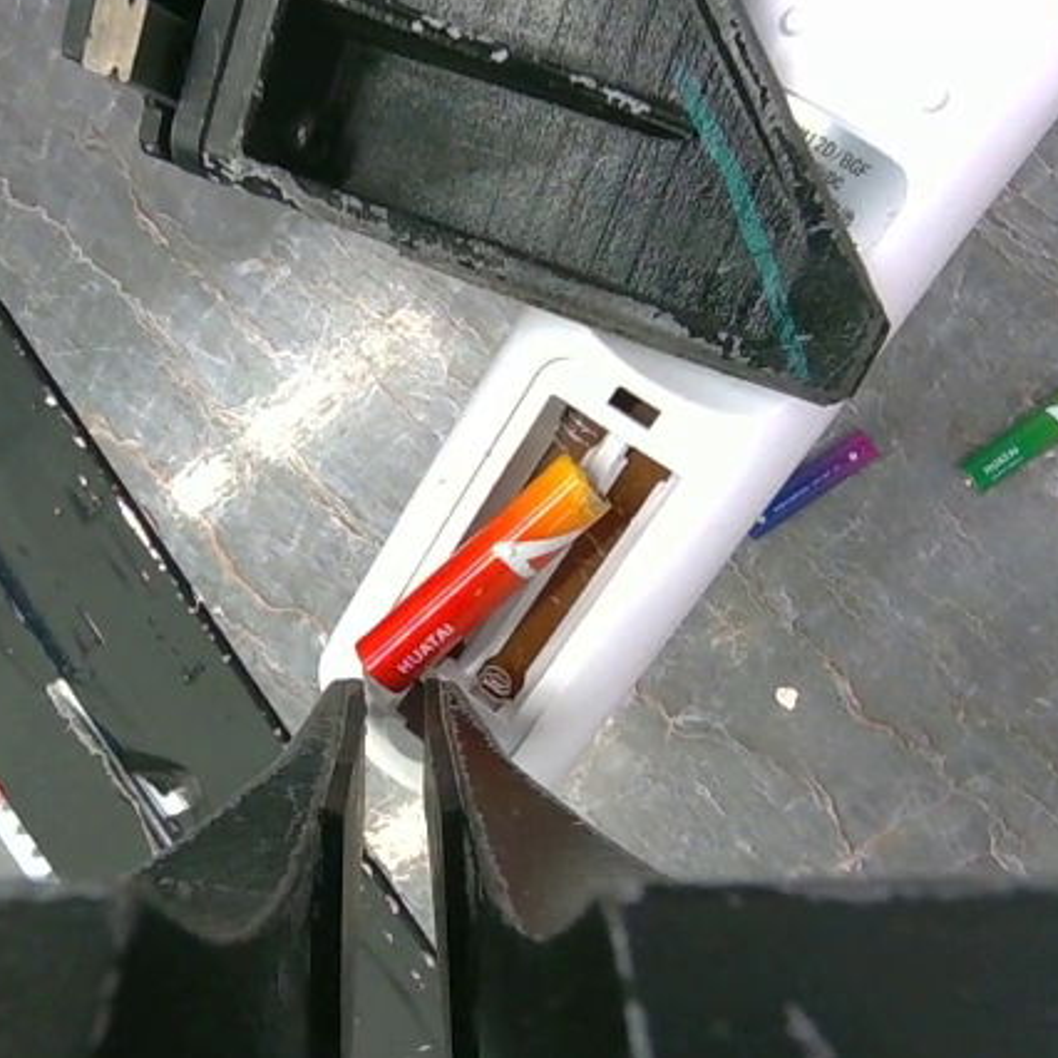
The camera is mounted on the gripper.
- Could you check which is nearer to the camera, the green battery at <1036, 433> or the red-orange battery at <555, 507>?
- The red-orange battery.
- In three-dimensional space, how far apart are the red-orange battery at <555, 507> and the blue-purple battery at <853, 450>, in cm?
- 18.6 cm.
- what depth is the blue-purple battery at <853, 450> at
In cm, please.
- 28.2 cm.
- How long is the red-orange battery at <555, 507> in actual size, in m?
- 0.043 m.
